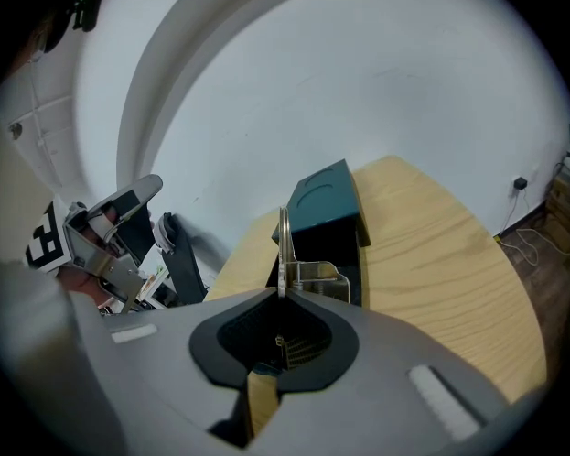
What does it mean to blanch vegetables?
Boil briefly, then cool in ice water.
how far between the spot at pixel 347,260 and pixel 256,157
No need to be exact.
431mm
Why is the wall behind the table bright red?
It isn't red; it's white.
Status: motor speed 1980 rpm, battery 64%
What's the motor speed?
1980 rpm
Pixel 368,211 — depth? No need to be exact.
235mm
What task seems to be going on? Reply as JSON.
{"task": "using a gripper to handle an object at a dark box on a table"}
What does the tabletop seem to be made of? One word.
Wood
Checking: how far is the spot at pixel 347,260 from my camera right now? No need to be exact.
198mm
